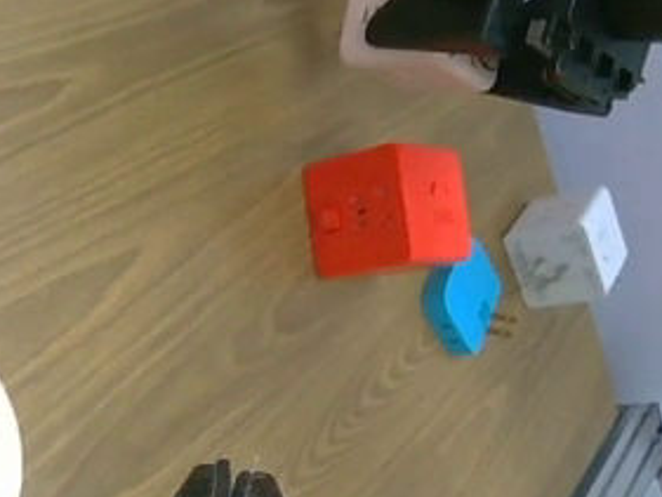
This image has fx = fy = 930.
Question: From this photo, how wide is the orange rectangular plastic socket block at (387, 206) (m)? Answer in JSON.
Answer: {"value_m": 0.080}

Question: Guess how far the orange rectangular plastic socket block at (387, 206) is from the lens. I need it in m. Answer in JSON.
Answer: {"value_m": 0.445}

